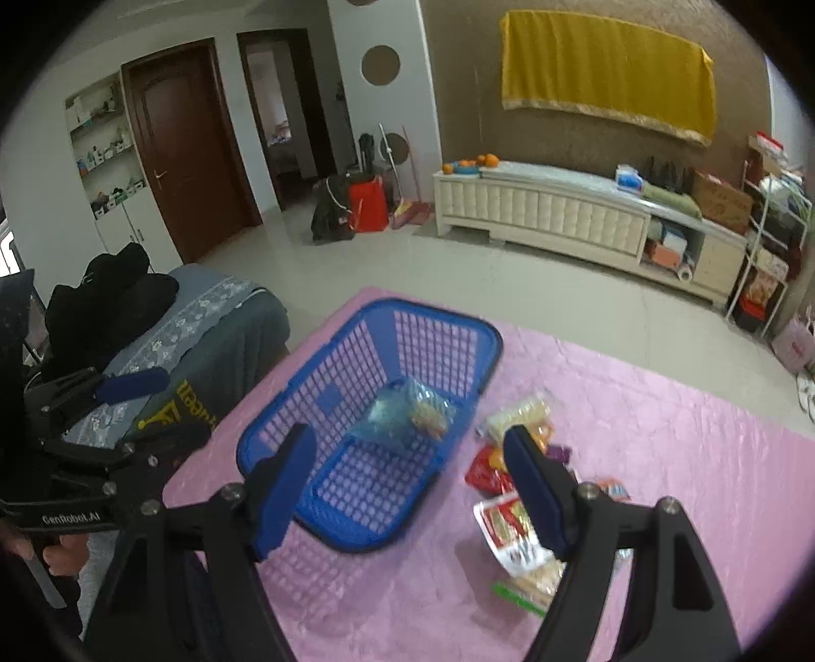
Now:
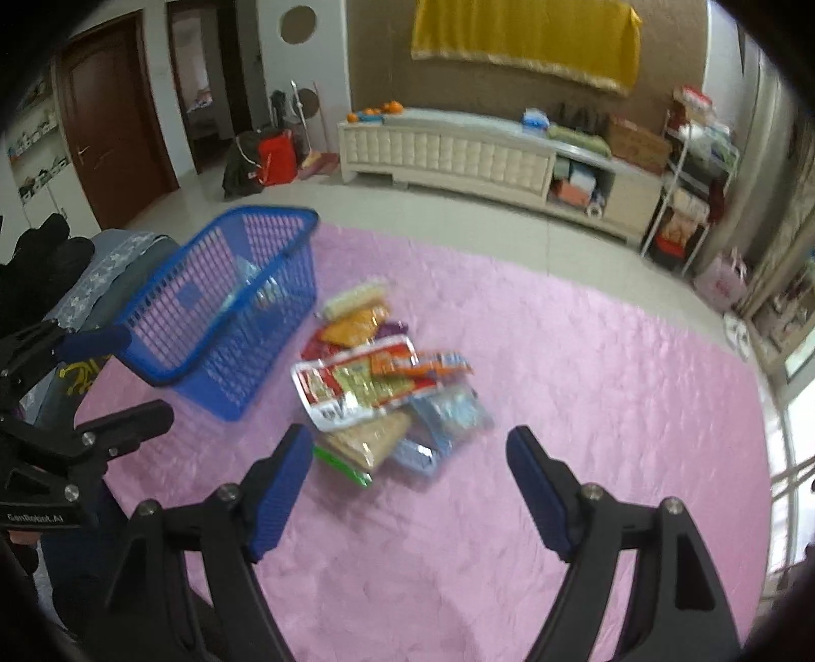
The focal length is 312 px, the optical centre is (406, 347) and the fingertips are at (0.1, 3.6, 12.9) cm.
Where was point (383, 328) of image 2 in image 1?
[549, 451]
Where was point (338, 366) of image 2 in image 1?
[517, 502]
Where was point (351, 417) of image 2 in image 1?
[536, 558]
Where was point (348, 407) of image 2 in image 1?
[532, 548]
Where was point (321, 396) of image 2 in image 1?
[505, 538]
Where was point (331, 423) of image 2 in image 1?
[519, 566]
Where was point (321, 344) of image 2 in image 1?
[490, 470]
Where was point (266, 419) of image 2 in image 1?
[431, 548]
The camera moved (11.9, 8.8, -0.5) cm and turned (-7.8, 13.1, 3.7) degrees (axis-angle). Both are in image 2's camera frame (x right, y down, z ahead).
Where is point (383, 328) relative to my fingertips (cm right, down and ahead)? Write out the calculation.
Same point in image 1: (549, 451)
Lens distortion: too large to triangulate
Depth ≈ 36.2 cm
Right of the camera = (x - centre x) * depth / focal length = (383 - 406) * 36.2 / 312 = -2.7 cm
Down from the camera = (y - centre y) * depth / focal length = (328 - 347) * 36.2 / 312 = -2.2 cm
Offset = (right, down, depth) - fingertips = (-2.7, -2.2, 36.2) - (0.1, 3.6, 12.9) = (-2.8, -5.8, 23.3) cm
Between the fingers? no
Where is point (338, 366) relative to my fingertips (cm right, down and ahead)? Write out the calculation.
Same point in image 1: (517, 502)
Lens distortion: too large to triangulate
Depth ≈ 30.7 cm
Right of the camera = (x - centre x) * depth / focal length = (338 - 406) * 30.7 / 312 = -6.7 cm
Down from the camera = (y - centre y) * depth / focal length = (366 - 347) * 30.7 / 312 = 1.9 cm
Offset = (right, down, depth) - fingertips = (-6.7, 1.9, 30.7) - (0.1, 3.6, 12.9) = (-6.8, -1.7, 17.8) cm
Between the fingers? no
